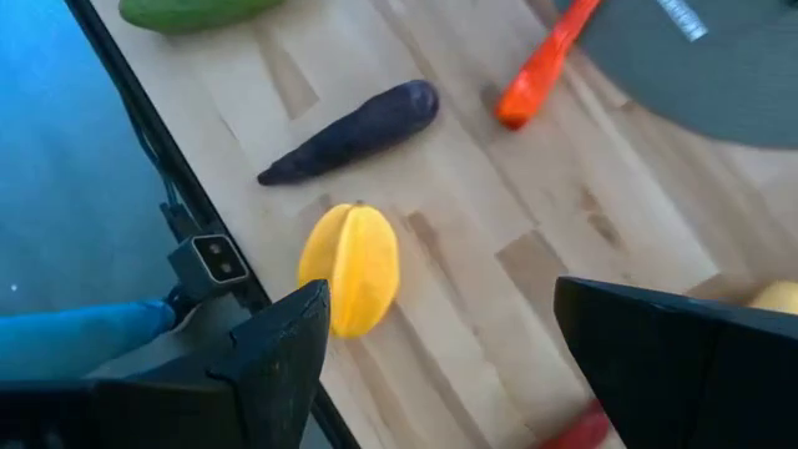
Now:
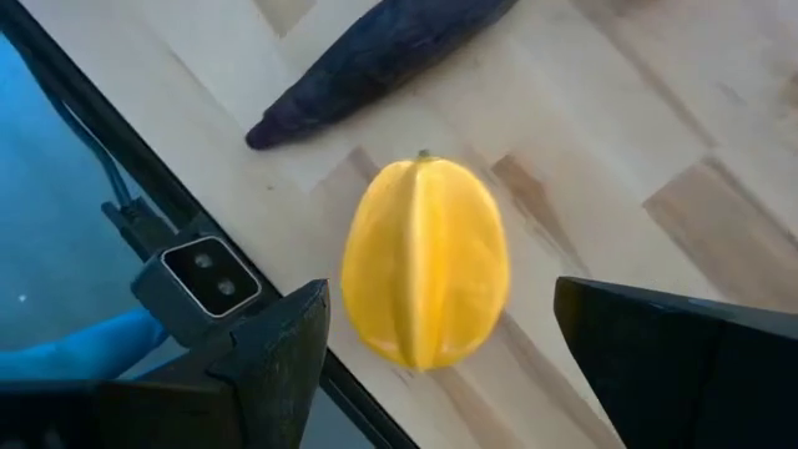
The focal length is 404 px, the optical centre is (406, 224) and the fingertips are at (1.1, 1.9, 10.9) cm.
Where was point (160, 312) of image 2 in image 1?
[184, 274]
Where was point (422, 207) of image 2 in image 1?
[349, 231]
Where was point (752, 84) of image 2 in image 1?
[562, 193]
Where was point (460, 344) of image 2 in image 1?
[364, 322]
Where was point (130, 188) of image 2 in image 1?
[177, 197]
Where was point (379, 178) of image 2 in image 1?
[329, 213]
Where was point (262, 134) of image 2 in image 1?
[268, 176]
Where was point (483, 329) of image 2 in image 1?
[378, 314]
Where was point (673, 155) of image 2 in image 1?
[514, 226]
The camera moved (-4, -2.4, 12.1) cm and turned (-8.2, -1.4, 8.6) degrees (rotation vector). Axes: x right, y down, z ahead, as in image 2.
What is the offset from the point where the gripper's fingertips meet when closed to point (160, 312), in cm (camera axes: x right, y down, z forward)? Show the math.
Match in image 1: (184, 274)
Lens distortion: small
Without the rotation = (184, 274) rotated by (8.2, 1.4, -8.6) degrees = (205, 247)
Parallax in y = 247 - 312 = -65 px
Pixels from centre = 247 - 224 = 23 px
Depth = (focal length × move down - pixels from centre × move ahead) / parallax = (404 × (-2.4) - 23 × 12.1) / (-65) = (-969.6 - 278.3) / (-65) = -1247.9 / (-65) = 19.2 cm
Right of the camera = (x - centre x) × depth / focal length = (160 - 406) × 19.2 / 404 = -11.7 cm
Down from the camera = (y - centre y) × depth / focal length = (312 - 224) × 19.2 / 404 = 4.2 cm
Offset = (right, down, depth) - fingertips = (-11.7, 4.2, 19.2) - (1.1, 1.9, 10.9) = (-12.8, 2.3, 8.3) cm
Between the fingers? no
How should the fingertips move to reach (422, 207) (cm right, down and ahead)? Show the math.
Match in image 1: (349, 231)
Lens distortion: small
Without the rotation = (349, 231) rotated by (8.2, 1.4, -8.6) degrees = (356, 181)
Parallax in x = 356 - 422 = -66 px
Pixels from centre = 356 - 406 = -50 px
Depth = (focal length × move right - pixels from centre × move ahead) / parallax = (404 × (-4) - (-50) × 12.1) / (-66) = (-1616 - (-605)) / (-66) = -1011 / (-66) = 15.3 cm
Right of the camera = (x - centre x) × depth / focal length = (422 - 406) × 15.3 / 404 = 0.6 cm
Down from the camera = (y - centre y) × depth / focal length = (207 - 224) × 15.3 / 404 = -0.6 cm
Offset = (right, down, depth) - fingertips = (0.6, -0.6, 15.3) - (1.1, 1.9, 10.9) = (-0.5, -2.5, 4.4) cm
Between the fingers? no
